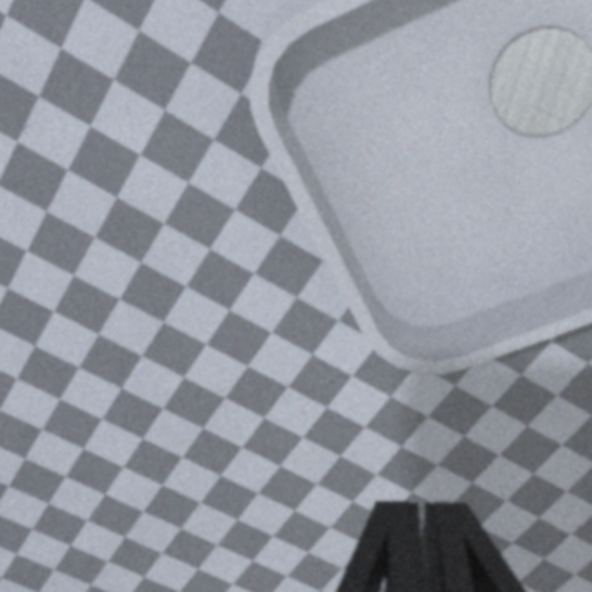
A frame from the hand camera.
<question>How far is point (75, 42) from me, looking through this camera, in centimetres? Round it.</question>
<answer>18cm.</answer>
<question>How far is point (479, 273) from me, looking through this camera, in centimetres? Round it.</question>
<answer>20cm.</answer>
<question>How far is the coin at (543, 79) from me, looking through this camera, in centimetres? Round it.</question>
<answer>18cm.</answer>
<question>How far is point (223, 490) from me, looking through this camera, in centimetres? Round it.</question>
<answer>24cm.</answer>
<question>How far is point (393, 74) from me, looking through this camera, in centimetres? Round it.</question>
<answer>18cm.</answer>
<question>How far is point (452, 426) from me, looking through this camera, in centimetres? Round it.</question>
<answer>22cm.</answer>
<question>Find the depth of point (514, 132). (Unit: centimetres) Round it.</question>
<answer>18cm.</answer>
